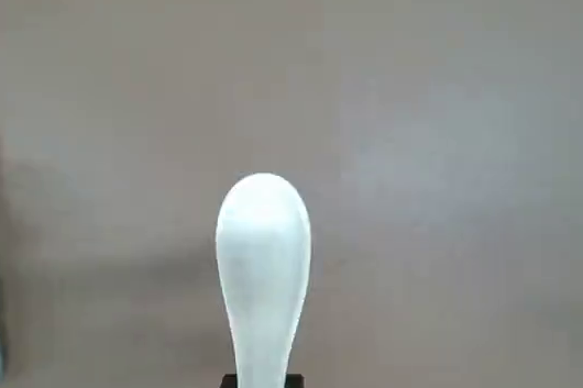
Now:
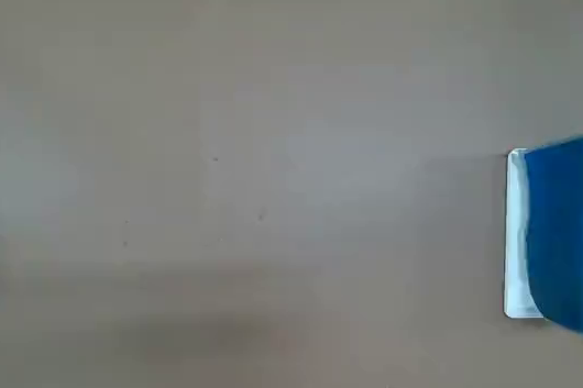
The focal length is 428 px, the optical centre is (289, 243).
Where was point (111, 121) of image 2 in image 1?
[200, 96]
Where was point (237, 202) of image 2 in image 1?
[401, 215]
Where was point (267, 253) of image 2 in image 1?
[451, 294]
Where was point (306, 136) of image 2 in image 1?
[513, 104]
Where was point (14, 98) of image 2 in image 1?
[56, 70]
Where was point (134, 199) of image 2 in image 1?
hidden
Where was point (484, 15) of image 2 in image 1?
out of view
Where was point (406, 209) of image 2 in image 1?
out of view
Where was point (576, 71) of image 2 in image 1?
out of view
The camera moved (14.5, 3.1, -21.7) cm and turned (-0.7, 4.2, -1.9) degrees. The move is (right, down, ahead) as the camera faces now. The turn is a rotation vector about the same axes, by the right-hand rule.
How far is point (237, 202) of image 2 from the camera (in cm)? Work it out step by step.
In image 1: (401, 215)
Lens distortion: small
With the camera's turn undone = (401, 215) rotated by (0.7, -4.2, 1.9) degrees = (369, 213)
Shift in x = 369 − 237 = 132 px
Pixels from centre = 369 − 289 = 80 px
Depth = (focal length × move right − pixels from centre × move ahead) / shift = (428 × 14.5 − 80 × (-21.7)) / 132 = (6206 − (-1736)) / 132 = 7942 / 132 = 60.2 cm
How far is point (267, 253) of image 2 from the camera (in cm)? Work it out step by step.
In image 1: (451, 294)
Lens distortion: small
With the camera's turn undone = (451, 294) rotated by (0.7, -4.2, 1.9) degrees = (414, 292)
Shift in x = 414 − 267 = 147 px
Pixels from centre = 414 − 289 = 125 px
Depth = (focal length × move right − pixels from centre × move ahead) / shift = (428 × 14.5 − 125 × (-21.7)) / 147 = (6206 − (-2712.5)) / 147 = 8918.5 / 147 = 60.7 cm
